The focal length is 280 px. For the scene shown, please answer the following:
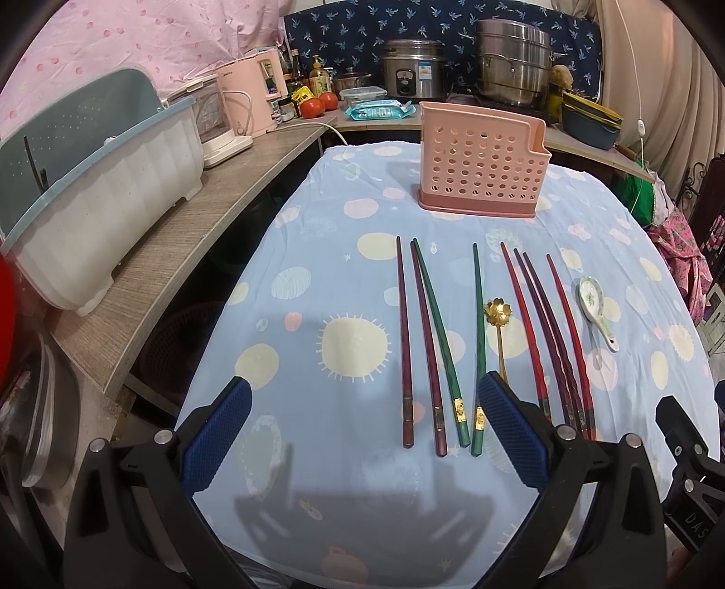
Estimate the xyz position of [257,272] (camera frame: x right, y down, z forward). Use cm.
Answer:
(-13.0, -2.7, 32.5)

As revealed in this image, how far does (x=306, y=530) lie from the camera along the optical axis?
0.145 metres

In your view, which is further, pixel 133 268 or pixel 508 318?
pixel 133 268

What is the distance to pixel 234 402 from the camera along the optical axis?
0.093m

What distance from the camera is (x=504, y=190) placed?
33.4 centimetres

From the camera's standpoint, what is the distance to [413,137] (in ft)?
2.224

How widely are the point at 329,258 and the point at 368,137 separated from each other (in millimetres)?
555

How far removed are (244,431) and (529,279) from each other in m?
0.326

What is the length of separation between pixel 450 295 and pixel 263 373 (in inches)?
7.79

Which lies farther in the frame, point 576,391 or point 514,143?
point 514,143

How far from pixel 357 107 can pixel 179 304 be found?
2.362ft

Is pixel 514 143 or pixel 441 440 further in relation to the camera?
pixel 514 143

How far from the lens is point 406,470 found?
173 mm

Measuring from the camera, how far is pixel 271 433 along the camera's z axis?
19.9 centimetres

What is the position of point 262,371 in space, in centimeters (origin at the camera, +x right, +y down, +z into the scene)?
(-9.2, 7.1, 23.7)

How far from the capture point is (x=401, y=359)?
0.770ft

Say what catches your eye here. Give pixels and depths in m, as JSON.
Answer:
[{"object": "pink holder", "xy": [483, 170], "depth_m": 0.316}]

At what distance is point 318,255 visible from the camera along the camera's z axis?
0.331 metres
